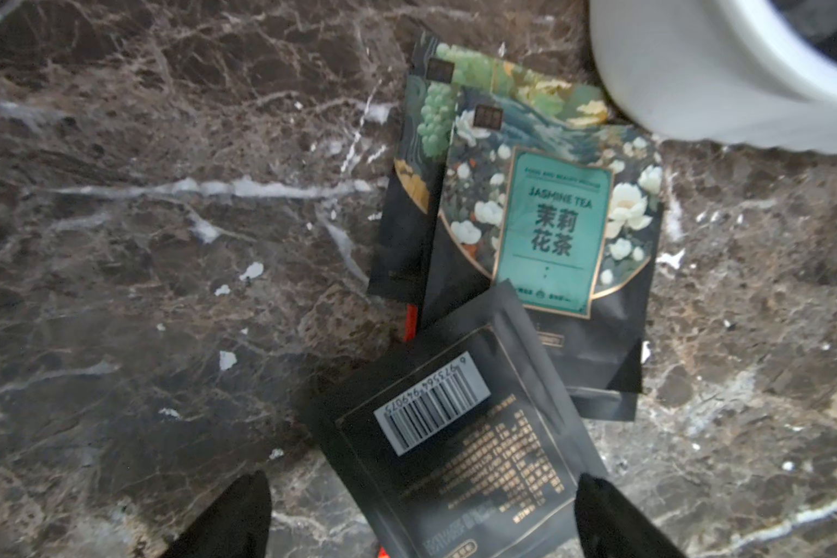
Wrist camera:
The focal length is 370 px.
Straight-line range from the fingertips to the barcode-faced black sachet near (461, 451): 0.028m.
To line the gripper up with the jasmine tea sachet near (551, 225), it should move 0.041m to the right and 0.049m up.
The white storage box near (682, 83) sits 0.132m from the gripper's fingertips.
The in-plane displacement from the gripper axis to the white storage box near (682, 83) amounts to 0.075m to the right and 0.089m up.
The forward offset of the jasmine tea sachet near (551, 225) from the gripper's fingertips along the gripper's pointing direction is 0.058m.
